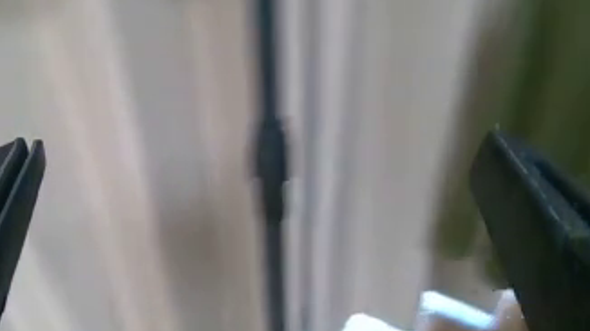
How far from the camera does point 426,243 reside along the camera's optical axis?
1.01 meters

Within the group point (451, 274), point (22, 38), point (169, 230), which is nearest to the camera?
point (22, 38)

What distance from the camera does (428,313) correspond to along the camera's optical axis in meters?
1.20

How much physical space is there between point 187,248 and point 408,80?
37.5 cm

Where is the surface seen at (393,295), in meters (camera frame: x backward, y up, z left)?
(-1.106, -0.239, -0.175)

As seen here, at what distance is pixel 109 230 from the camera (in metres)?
0.76

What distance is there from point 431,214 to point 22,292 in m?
0.63

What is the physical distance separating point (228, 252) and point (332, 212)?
0.532 feet

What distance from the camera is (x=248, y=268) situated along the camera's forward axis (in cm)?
91.2

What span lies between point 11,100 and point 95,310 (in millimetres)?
404

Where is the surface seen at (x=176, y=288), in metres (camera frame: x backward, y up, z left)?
(-0.882, -0.188, 0.184)

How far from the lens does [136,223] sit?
2.482 ft

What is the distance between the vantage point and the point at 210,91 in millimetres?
660

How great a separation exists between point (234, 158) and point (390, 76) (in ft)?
0.69

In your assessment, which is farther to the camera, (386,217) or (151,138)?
(386,217)

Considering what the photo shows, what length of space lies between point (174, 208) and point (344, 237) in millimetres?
293

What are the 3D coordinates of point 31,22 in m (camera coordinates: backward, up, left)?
(-0.543, 0.139, 0.255)

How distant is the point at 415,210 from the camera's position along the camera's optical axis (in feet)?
3.07

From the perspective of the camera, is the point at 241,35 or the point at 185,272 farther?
the point at 185,272

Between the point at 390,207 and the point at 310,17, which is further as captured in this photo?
the point at 390,207

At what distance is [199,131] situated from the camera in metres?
0.69

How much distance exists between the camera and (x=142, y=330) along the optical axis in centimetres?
94.2

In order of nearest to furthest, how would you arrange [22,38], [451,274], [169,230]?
[22,38] < [169,230] < [451,274]
